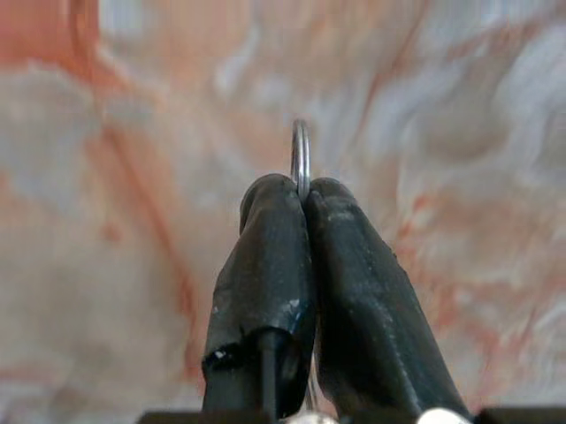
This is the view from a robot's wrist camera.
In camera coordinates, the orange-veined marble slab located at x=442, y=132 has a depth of 7.8 inches.
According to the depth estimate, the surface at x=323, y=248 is 2.6 inches from the camera.
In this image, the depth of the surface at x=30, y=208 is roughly 6.9 inches.
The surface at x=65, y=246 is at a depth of 7.5 inches.
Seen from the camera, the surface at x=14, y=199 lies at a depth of 6.7 inches.
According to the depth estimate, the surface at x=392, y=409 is 2.4 inches from the camera.
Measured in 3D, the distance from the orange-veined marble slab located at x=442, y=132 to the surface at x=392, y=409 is 6.8 inches.
